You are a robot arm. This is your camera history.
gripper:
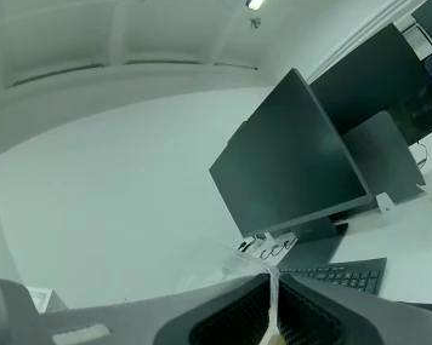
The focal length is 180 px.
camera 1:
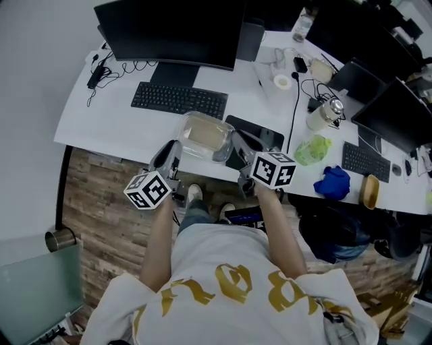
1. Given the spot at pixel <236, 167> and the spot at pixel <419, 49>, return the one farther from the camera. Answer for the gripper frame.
the spot at pixel <419, 49>
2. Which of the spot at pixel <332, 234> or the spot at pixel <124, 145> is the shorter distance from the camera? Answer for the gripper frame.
the spot at pixel <332, 234>
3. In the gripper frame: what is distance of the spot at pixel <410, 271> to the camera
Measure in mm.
153 millimetres
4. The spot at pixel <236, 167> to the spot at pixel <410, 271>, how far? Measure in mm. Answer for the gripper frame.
521 millimetres
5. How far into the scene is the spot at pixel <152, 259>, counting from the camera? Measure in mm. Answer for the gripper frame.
1522 millimetres
